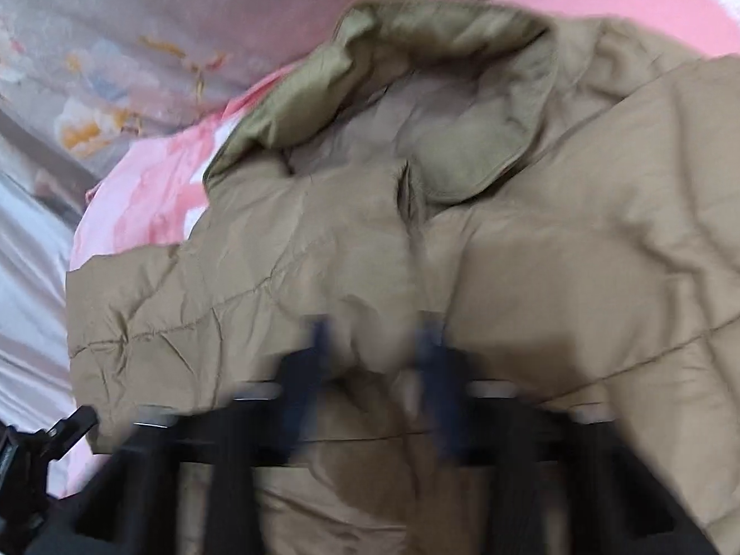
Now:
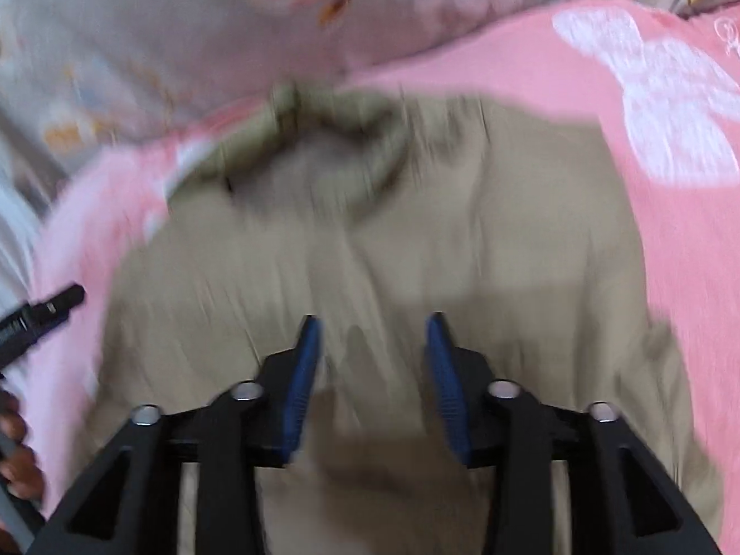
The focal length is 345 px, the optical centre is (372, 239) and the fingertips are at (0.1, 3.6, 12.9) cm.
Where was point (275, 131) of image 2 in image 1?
[345, 67]
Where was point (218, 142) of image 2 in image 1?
[267, 98]
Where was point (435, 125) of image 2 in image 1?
[580, 50]
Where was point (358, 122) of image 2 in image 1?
[480, 32]
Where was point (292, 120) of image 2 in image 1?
[368, 53]
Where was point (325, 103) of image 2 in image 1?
[422, 11]
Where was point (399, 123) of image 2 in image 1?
[547, 34]
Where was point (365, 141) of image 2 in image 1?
[483, 73]
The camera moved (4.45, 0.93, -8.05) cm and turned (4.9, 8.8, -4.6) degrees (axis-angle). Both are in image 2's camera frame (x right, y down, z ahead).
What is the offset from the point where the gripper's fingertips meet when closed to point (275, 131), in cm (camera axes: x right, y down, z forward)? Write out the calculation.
Same point in image 1: (345, 67)
Lens distortion: too large to triangulate
Depth by eye ≈ 28.2 cm
Right of the camera ≈ -8.4 cm
Down from the camera ≈ -9.4 cm
Offset = (right, down, depth) − fingertips = (-8.4, -9.4, 28.2) − (0.1, 3.6, 12.9) = (-8.5, -13.0, 15.3) cm
Is that point where the fingertips would close? no
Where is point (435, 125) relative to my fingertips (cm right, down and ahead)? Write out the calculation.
Same point in image 1: (580, 50)
Lens distortion: too large to triangulate
Depth by eye ≈ 23.1 cm
Right of the camera ≈ 4.4 cm
Down from the camera ≈ -8.0 cm
Offset = (right, down, depth) − fingertips = (4.4, -8.0, 23.1) − (0.1, 3.6, 12.9) = (4.3, -11.6, 10.2) cm
Is that point where the fingertips would close? no
